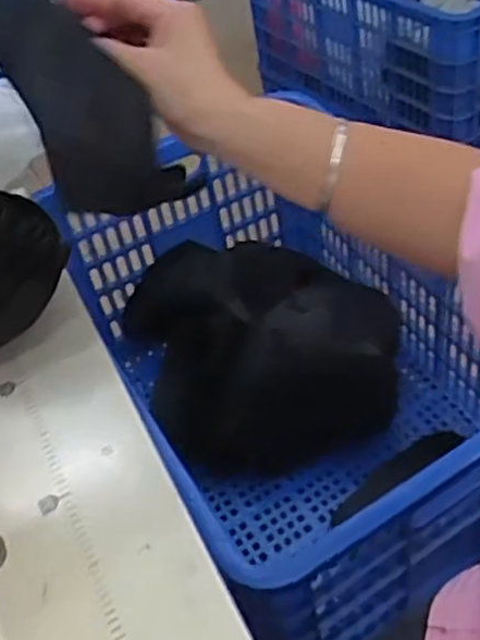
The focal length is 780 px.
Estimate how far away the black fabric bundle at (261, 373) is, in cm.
104.0
